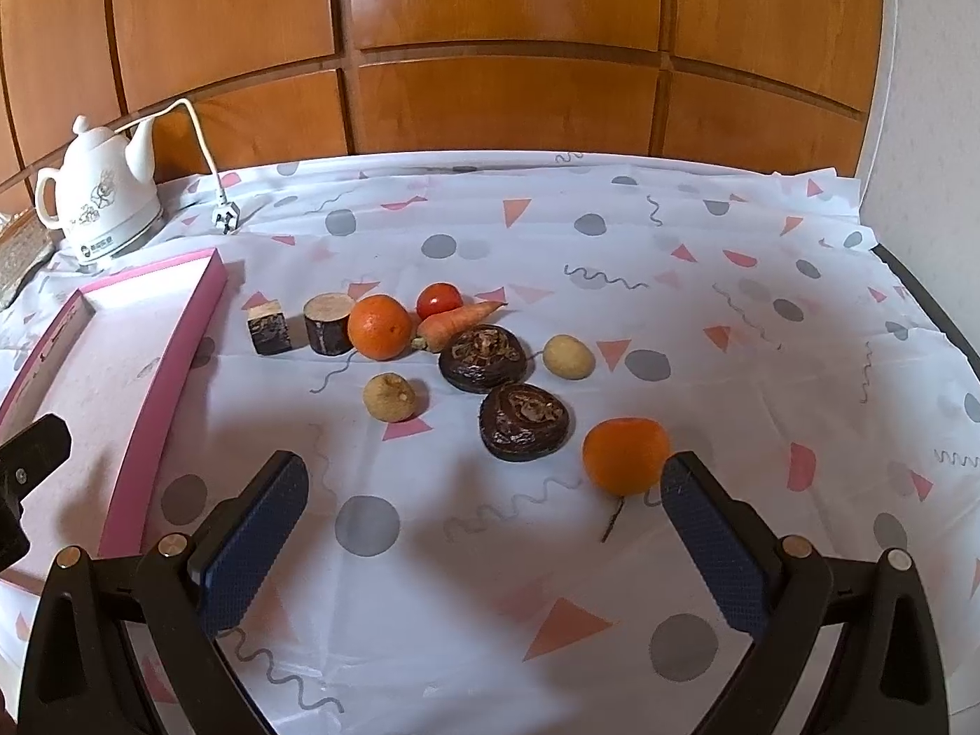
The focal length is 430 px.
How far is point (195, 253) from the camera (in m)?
0.308
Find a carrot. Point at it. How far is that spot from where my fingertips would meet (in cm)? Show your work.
Where the fingertips would meet: pixel (486, 444), depth ≈ 12.9 cm
Carrot: pixel (461, 321), depth ≈ 26.4 cm
Forward = object depth - fingertip depth = 26.4 - 12.9 = 13.5 cm
Right of the fingertips ≈ -1.4 cm
Down from the fingertips ≈ -3.9 cm
Straight-line distance = sqrt(forward^2 + right^2 + down^2) = sqrt(13.5^2 + (-1.4)^2 + (-3.9)^2) = 14.1 cm
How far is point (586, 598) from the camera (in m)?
0.144
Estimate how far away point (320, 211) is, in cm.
42.3
